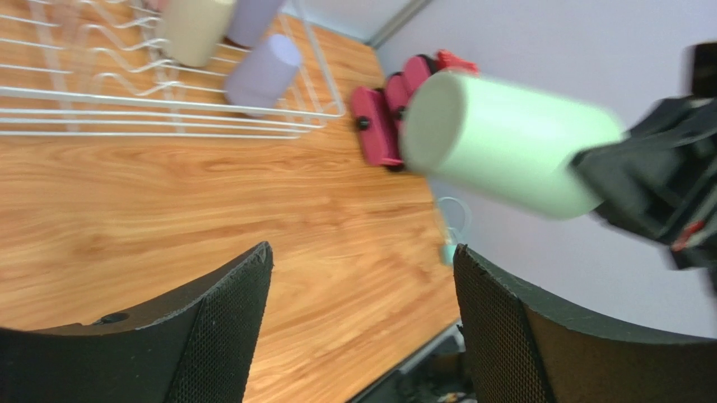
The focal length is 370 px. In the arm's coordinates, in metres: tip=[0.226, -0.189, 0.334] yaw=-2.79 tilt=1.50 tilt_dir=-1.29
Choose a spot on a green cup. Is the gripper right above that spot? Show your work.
Green cup: pixel (506, 143)
Where the gripper would land: (131, 360)
Gap right in the picture ≈ 0.071 m
Gap up in the picture ≈ 0.076 m
Picture right, in the arm's axes = (cos(yaw), sin(yaw)) = (cos(-2.79), sin(-2.79)) = (-0.939, -0.344)
Picture up, in the arm's axes = (-sin(yaw), cos(yaw)) = (0.344, -0.939)
Move = gap right × picture right + gap up × picture up = 0.071 × (-0.939, -0.344) + 0.076 × (0.344, -0.939) = (-0.041, -0.096) m
Target = tip + move = (0.226, -0.189) + (-0.041, -0.096) = (0.185, -0.285) m
Distance to move = √((-0.041)² + (-0.096)²) = 0.104 m
Lined up (within 0.02 m)? 0.104 ≥ 0.02, so no
